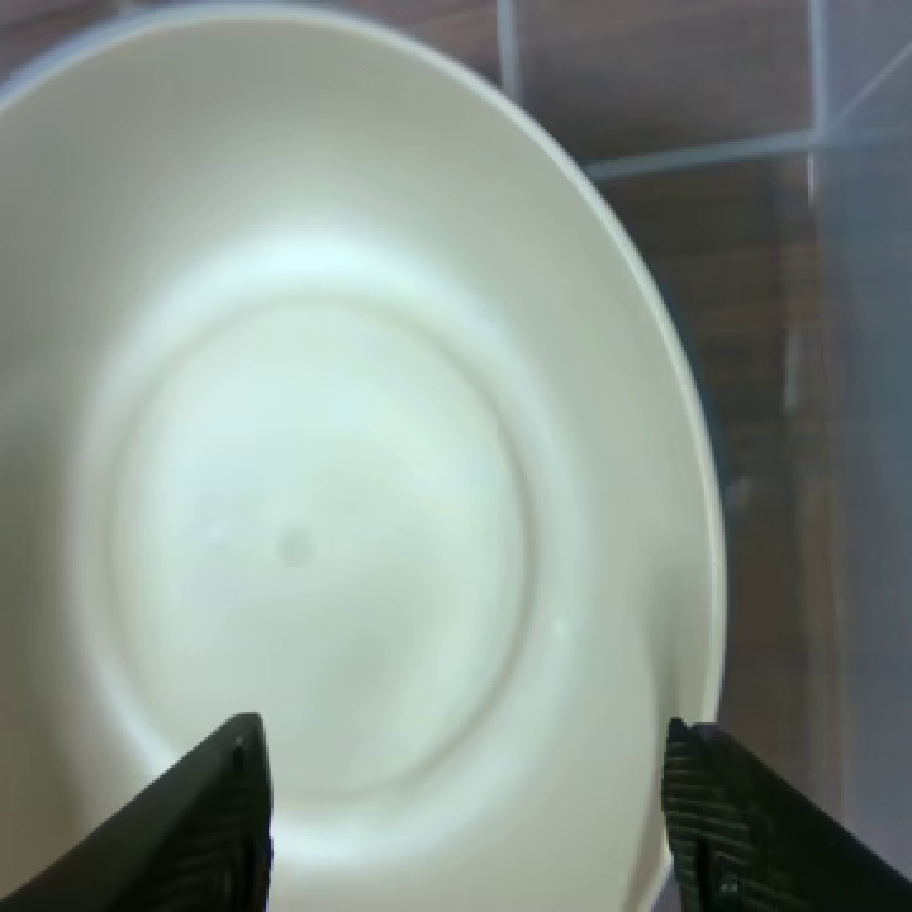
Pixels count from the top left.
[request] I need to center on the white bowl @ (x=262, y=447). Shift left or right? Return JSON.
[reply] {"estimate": "left"}
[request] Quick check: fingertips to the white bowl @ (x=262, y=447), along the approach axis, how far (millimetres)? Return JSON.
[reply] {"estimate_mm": 112}
